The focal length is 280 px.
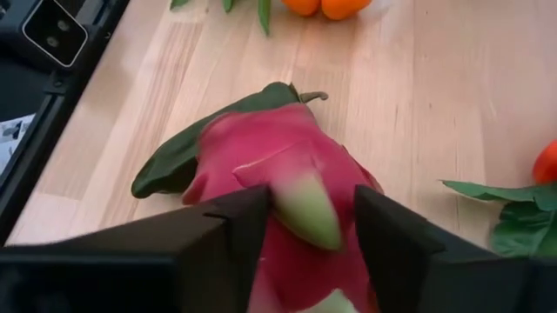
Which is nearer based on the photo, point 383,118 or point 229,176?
point 229,176

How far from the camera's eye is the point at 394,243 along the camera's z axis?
76 millimetres

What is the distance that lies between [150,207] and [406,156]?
188 mm

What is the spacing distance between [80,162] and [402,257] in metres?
0.246

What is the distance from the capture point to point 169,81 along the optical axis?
250mm

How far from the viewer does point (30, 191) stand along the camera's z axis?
223mm

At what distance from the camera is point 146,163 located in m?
0.205

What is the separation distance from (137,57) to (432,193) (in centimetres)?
27.3

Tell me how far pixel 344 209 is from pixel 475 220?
0.438ft

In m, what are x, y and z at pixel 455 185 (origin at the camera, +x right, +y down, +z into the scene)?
(0.112, 0.018, 0.179)

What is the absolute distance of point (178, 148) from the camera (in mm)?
198

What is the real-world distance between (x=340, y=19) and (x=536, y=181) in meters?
0.193

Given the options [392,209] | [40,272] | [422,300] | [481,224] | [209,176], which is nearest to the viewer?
[40,272]

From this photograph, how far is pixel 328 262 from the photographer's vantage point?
0.333 feet

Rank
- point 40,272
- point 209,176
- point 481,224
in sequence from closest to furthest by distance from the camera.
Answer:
point 40,272 → point 209,176 → point 481,224

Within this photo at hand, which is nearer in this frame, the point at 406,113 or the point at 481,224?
the point at 481,224

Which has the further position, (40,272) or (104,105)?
(104,105)

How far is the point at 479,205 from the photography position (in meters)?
0.185

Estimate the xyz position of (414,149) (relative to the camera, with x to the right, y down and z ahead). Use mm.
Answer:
(98, -6, 205)

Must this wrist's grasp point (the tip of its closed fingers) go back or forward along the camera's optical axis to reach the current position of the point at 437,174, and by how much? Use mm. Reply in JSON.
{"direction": "forward", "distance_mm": 87}

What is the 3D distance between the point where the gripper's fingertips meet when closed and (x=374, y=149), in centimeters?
11.7

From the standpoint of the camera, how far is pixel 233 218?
67 millimetres

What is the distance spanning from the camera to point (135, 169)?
0.220m

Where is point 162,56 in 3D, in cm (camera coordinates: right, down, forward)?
(-10.7, -9.3, 26.1)

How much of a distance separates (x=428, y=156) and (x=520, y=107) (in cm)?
8.1

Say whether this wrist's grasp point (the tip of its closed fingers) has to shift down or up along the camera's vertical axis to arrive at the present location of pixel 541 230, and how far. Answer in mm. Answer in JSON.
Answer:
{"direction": "down", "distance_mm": 24}

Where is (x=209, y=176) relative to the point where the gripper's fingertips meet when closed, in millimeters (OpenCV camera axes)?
(-38, -11, 2)
